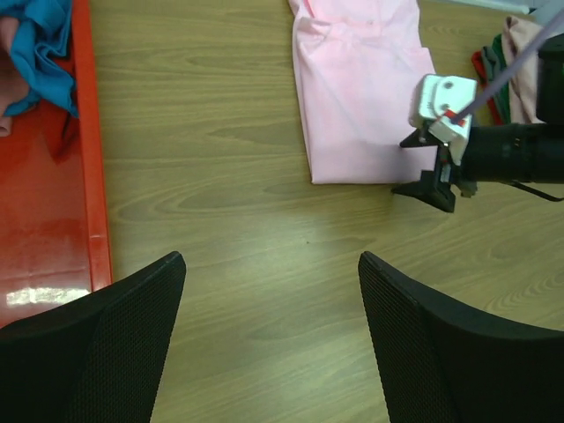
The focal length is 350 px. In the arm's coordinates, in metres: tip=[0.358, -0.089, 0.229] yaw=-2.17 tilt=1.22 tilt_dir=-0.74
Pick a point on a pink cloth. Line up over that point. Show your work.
Pink cloth: pixel (361, 61)
Going straight down, the gripper lands at: (200, 297)
Gap right in the image ~ 0.189 m
Gap up in the image ~ 0.318 m
Image right, in the arm's axes = (cos(yaw), sin(yaw)) = (cos(-2.17), sin(-2.17)) = (-0.564, -0.826)
Image up, in the arm's axes = (-sin(yaw), cos(yaw)) = (0.826, -0.564)
Move = gap right * image right + gap up * image up = 0.189 * (-0.564, -0.826) + 0.318 * (0.826, -0.564) = (0.156, -0.335) m
Goal = tip + move = (0.358, -0.089) + (0.156, -0.335) = (0.514, -0.424) m
Length of the move = sqrt(0.156**2 + (-0.335)**2) = 0.370 m
Lined up to begin with (within 0.02 m)? 0.370 >= 0.02, so no
